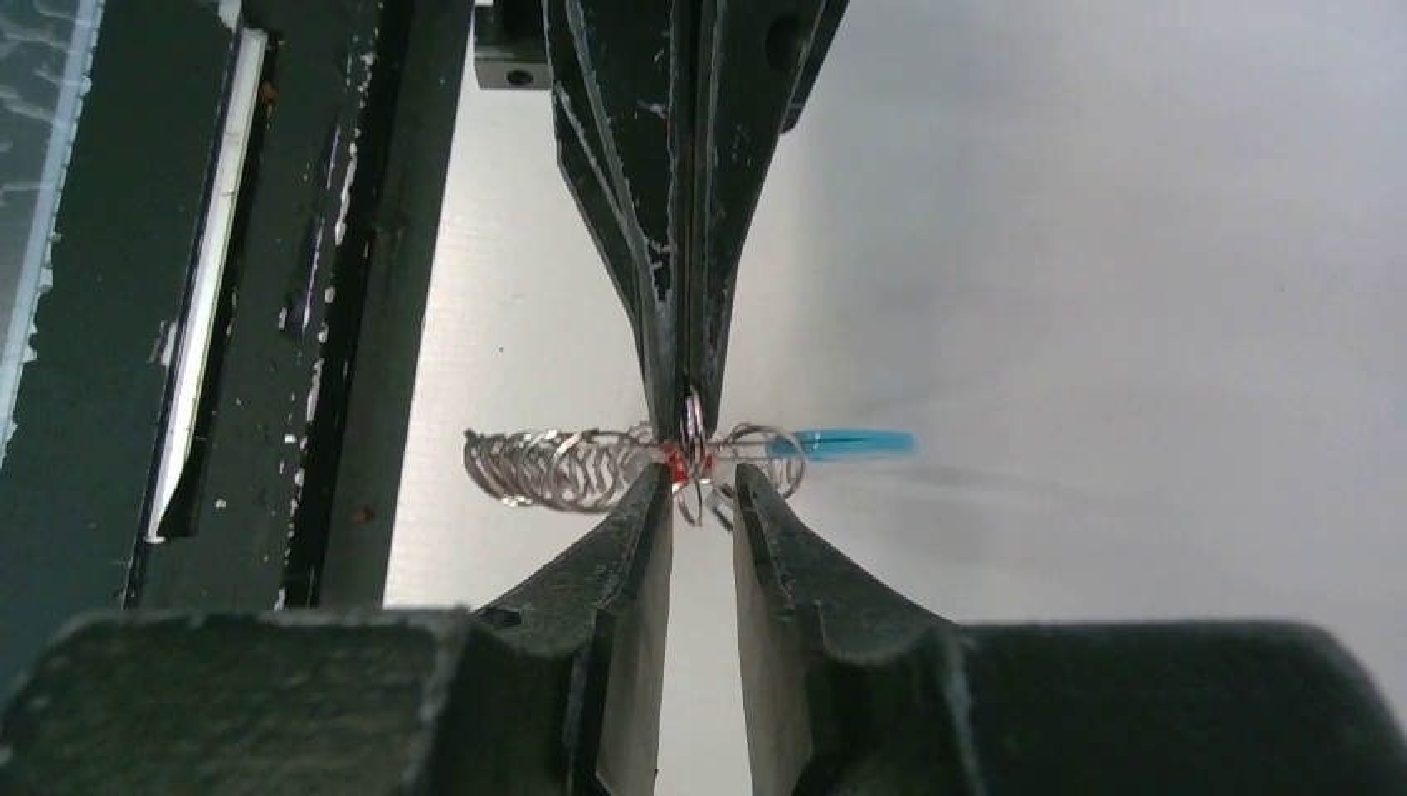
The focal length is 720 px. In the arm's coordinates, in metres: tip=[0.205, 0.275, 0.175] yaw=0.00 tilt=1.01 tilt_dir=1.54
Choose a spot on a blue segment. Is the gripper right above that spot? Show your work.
Blue segment: at (828, 443)
Where the gripper would land: (686, 483)
Error right in the picture: about 0.064 m
Error up in the picture: about 0.018 m
Picture right, in the arm's axes = (cos(yaw), sin(yaw)) = (cos(0.00), sin(0.00)) = (1.000, 0.000)
Picture up, in the arm's axes = (-sin(yaw), cos(yaw)) = (0.000, 1.000)
Move = error right * picture right + error up * picture up = 0.064 * (1.000, 0.000) + 0.018 * (0.000, 1.000) = (0.064, 0.018) m
New position = tip + move = (0.205, 0.275) + (0.064, 0.018) = (0.269, 0.293) m
Distance to move = sqrt(0.064^2 + 0.018^2) = 0.066 m
Lined up (within 0.02 m)? 0.066 >= 0.02, so no
